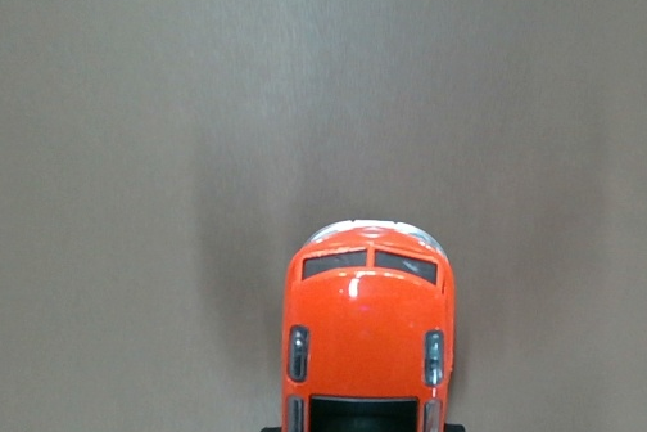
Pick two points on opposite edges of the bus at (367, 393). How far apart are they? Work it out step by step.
Actual size ~ 4.1 cm
Endpoints: (283, 393), (447, 393)
Size in pixels = 447 - 283 = 164 px
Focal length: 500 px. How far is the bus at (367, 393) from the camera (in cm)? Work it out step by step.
Depth = focal length * actual size / size in pixels = 500 * 4.1 / 164 = 12.5 cm
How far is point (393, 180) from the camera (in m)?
0.172
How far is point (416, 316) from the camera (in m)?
0.121
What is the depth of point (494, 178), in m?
0.174
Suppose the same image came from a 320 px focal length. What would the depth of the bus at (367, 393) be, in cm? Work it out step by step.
Depth = focal length * actual size / size in pixels = 320 * 4.1 / 164 = 8.0 cm
